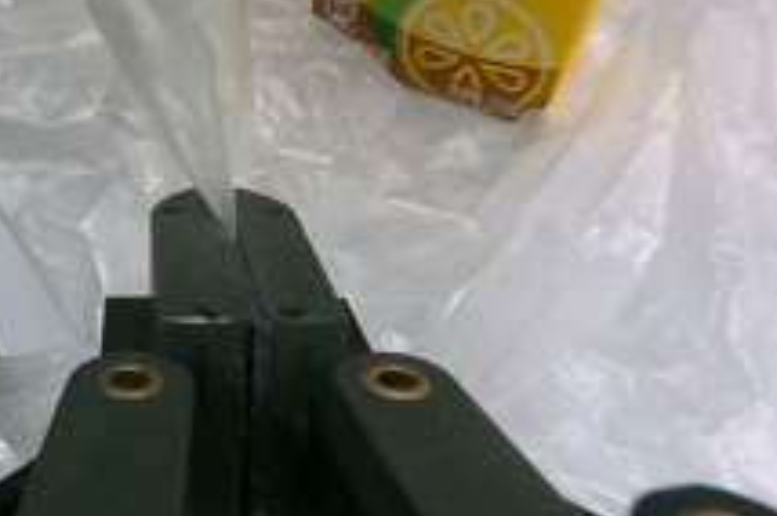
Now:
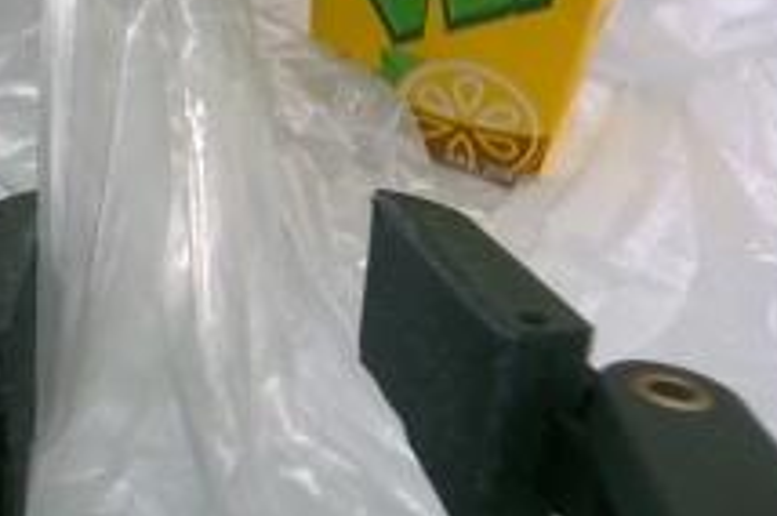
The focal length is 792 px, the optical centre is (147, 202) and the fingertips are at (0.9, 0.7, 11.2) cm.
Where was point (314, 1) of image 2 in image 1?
out of view
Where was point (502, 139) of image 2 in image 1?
[510, 72]
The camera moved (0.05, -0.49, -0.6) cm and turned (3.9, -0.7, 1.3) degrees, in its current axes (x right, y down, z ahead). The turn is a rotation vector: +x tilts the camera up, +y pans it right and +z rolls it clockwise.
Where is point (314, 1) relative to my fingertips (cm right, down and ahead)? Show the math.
Same point in image 1: out of view, so can't triangulate
Depth by eye ~ 19.8 cm
Right of the camera = (x - centre x) * depth / focal length = (314 - 147) * 19.8 / 792 = 4.2 cm
Down from the camera = (y - centre y) * depth / focal length = (1 - 202) * 19.8 / 792 = -5.0 cm
Offset = (right, down, depth) - fingertips = (4.2, -5.0, 19.8) - (0.9, 0.7, 11.2) = (3.3, -5.7, 8.6) cm
Between the fingers? no
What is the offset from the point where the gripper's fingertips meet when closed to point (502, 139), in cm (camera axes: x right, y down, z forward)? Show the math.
Same point in image 1: (510, 72)
Lens distortion: small, but the parallax is too slight for a reliable depth
Depth by eye ~ 19.3 cm
Right of the camera = (x - centre x) * depth / focal length = (502 - 147) * 19.3 / 792 = 8.7 cm
Down from the camera = (y - centre y) * depth / focal length = (139 - 202) * 19.3 / 792 = -1.5 cm
Offset = (right, down, depth) - fingertips = (8.7, -1.5, 19.3) - (0.9, 0.7, 11.2) = (7.8, -2.2, 8.1) cm
Between the fingers? no
